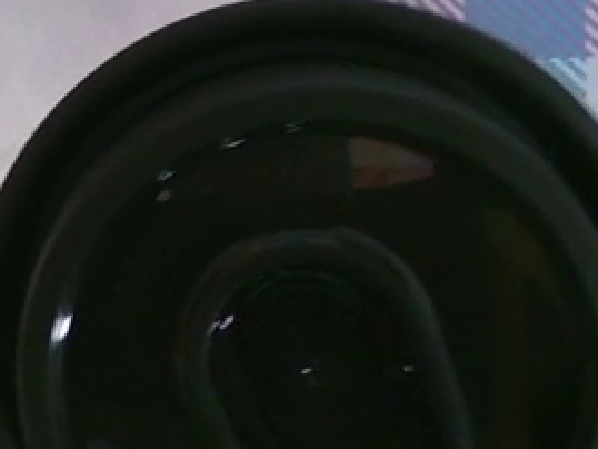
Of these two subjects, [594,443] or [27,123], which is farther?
[27,123]

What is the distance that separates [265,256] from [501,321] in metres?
0.03

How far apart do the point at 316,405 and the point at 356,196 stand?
2.6 centimetres

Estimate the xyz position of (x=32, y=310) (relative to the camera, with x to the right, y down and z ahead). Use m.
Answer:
(-0.031, 0.010, 0.100)

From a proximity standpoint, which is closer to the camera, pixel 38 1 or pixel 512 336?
pixel 512 336

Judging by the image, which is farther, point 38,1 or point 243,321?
point 38,1

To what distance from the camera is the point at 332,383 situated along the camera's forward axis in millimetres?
107

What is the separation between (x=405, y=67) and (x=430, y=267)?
0.076 ft

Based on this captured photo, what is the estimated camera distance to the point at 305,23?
102 mm

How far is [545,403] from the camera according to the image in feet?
0.36

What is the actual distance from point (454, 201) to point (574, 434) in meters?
0.03

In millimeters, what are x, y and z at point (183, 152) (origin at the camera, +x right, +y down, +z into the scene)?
(-13, -8, 96)

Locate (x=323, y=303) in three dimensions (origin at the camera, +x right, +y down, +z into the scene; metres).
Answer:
(0.003, 0.009, 0.104)

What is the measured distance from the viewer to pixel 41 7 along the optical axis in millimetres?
376

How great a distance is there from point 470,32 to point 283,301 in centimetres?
3.8

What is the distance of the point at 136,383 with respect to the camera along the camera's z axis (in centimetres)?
10.5

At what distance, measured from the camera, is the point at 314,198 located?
0.328 ft

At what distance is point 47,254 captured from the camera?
98 millimetres

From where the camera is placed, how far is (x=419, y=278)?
0.10 metres

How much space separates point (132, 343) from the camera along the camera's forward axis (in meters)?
0.10

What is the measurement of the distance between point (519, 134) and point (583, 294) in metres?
0.02
